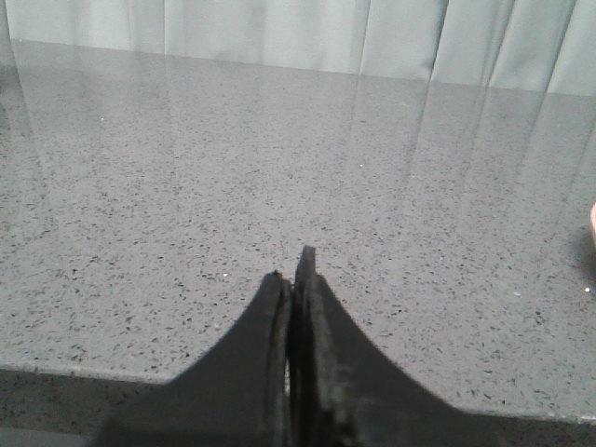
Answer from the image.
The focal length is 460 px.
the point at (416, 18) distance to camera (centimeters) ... 70
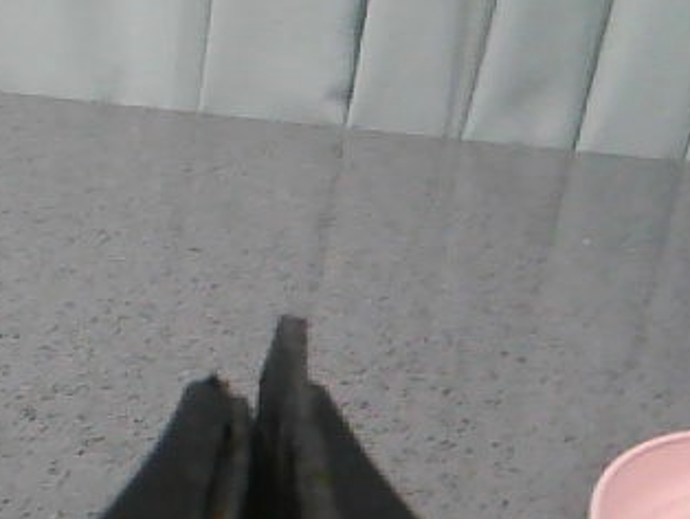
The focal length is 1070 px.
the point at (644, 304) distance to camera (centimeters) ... 60
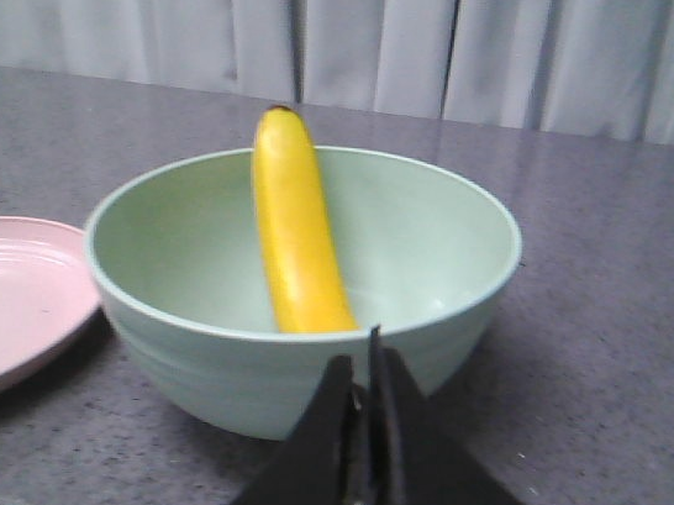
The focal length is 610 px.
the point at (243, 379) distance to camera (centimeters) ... 22
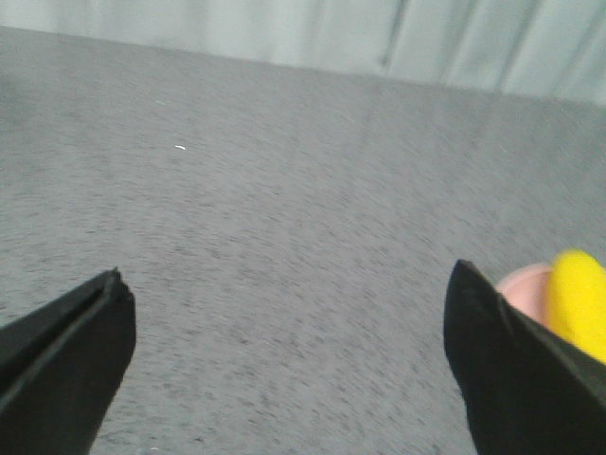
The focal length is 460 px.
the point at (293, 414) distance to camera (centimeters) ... 26
